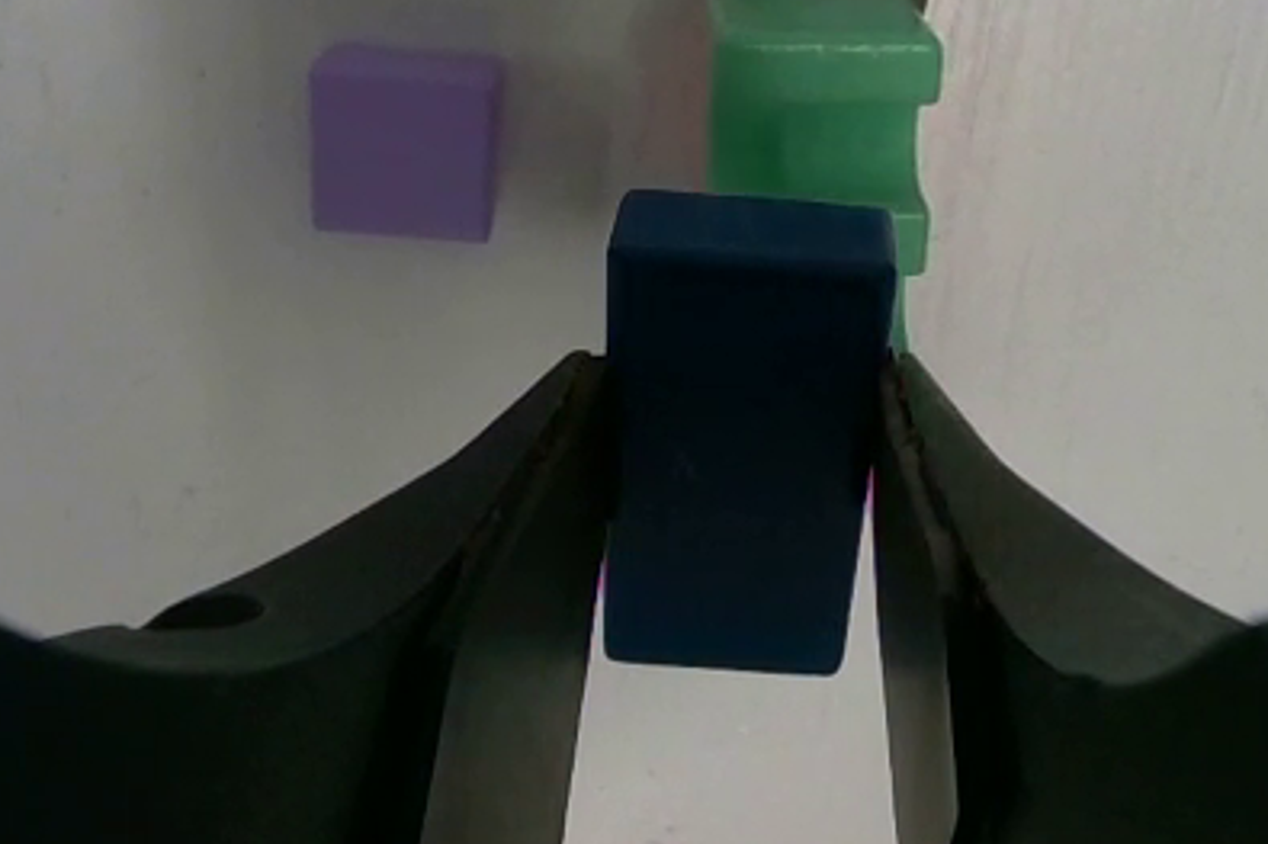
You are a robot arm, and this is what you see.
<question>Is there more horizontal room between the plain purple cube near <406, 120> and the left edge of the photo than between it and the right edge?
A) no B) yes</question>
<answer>A) no</answer>
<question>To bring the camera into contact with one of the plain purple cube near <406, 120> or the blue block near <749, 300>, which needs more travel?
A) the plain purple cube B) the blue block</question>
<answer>A) the plain purple cube</answer>
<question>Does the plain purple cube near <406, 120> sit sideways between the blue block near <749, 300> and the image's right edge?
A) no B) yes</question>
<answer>A) no</answer>
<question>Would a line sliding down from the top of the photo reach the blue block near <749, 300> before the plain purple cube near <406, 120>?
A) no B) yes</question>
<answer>A) no</answer>
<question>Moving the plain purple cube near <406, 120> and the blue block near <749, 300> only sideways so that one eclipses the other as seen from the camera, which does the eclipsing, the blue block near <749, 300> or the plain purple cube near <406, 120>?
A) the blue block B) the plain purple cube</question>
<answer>A) the blue block</answer>
